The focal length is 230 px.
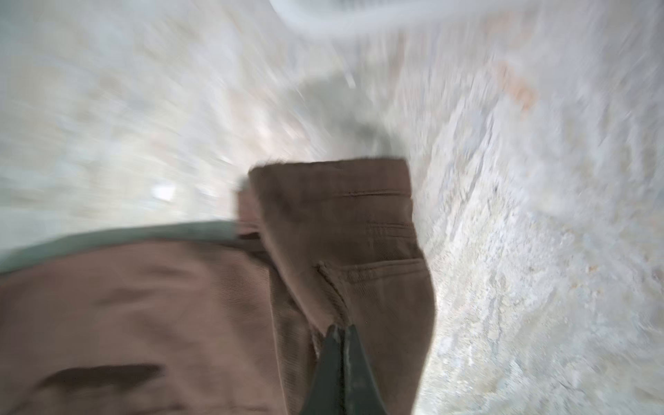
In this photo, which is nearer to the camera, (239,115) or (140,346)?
(239,115)

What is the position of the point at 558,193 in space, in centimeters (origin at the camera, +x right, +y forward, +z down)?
(23.7, 25.2, -1.1)

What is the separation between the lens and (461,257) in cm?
26.7

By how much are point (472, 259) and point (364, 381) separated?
24.8 centimetres

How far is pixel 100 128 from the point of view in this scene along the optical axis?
0.902ft

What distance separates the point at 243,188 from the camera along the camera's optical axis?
273 millimetres

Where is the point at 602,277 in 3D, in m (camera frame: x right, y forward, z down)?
(0.295, 0.260, 0.077)

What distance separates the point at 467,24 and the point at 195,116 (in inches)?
12.06

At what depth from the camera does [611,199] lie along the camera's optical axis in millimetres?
249

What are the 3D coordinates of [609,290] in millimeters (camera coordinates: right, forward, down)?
(305, 262, 91)

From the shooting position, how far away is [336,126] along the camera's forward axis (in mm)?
258

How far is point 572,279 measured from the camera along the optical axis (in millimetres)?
263

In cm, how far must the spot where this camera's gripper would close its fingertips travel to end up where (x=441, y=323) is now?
23.6

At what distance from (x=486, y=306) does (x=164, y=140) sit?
16.51 inches

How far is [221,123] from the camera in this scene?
26.5cm

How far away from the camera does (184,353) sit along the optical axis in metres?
0.292

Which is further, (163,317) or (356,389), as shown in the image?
(163,317)

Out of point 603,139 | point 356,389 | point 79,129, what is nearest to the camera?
point 356,389

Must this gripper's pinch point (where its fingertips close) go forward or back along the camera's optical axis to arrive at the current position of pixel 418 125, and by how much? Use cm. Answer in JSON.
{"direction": "forward", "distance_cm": 15.8}

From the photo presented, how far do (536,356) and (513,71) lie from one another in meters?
0.306

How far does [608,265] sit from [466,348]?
0.178 m

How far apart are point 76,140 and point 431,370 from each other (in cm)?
50.4

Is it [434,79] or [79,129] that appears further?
[79,129]

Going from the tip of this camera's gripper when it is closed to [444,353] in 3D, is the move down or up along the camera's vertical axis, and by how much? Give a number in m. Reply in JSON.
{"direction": "down", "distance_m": 0.119}

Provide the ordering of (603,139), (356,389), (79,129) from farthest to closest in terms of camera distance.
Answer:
(79,129)
(603,139)
(356,389)

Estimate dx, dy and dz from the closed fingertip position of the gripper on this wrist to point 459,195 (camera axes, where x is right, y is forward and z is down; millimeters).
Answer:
(133, 164, -59)

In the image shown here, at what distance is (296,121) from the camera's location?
0.852ft
